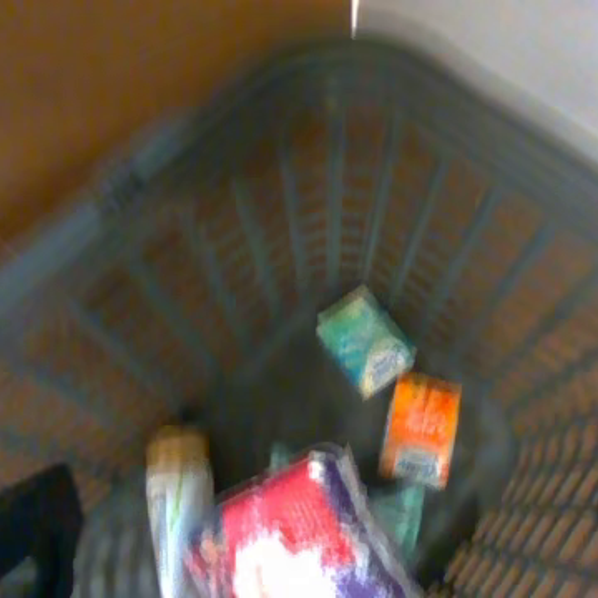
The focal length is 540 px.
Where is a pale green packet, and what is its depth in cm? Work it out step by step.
Pixel: (359, 333)
Endpoints: (338, 304), (392, 377)
Span in the image = sqrt((392 - 338)**2 + (377 - 304)**2) = 91 px
Real span ~ 7.8 cm
Distance from the camera = focal length * real span / span in the image = 540 * 7.8 / 91 = 46.3 cm
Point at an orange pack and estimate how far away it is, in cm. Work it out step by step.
Pixel: (426, 407)
Endpoints: (411, 479), (430, 378)
Span in the image = sqrt((430 - 411)**2 + (479 - 378)**2) = 103 px
Real span ~ 8.4 cm
Distance from the camera = focal length * real span / span in the image = 540 * 8.4 / 103 = 44.0 cm
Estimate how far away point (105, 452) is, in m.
0.376
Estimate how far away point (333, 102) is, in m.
0.304
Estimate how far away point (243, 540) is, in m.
0.341
